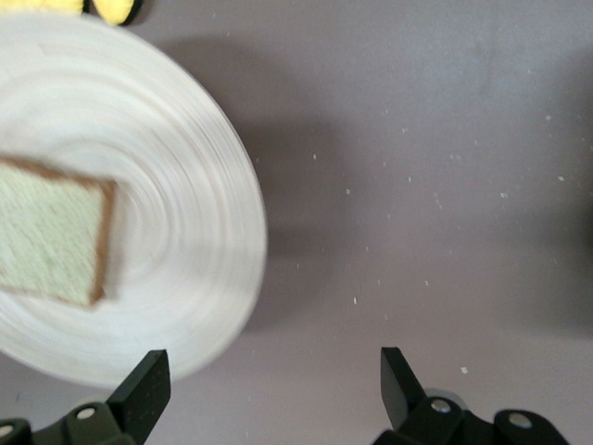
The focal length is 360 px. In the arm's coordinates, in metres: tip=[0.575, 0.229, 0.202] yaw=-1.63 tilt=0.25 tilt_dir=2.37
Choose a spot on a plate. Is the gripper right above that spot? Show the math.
Plate: pixel (180, 144)
Where the gripper would land: (319, 223)
Error right in the image ≈ -0.117 m
Error up in the image ≈ 0.079 m
Image right, in the arm's axes = (cos(yaw), sin(yaw)) = (cos(-1.63), sin(-1.63)) = (-0.059, -0.998)
Image up, in the arm's axes = (-sin(yaw), cos(yaw)) = (0.998, -0.059)
Move = error right * image right + error up * image up = -0.117 * (-0.059, -0.998) + 0.079 * (0.998, -0.059) = (0.086, 0.112) m
New position = tip + move = (0.575, 0.229) + (0.086, 0.112) = (0.661, 0.341) m
Length of the move = sqrt(0.086^2 + 0.112^2) = 0.141 m
Lined up (within 0.02 m)? 0.141 >= 0.02, so no
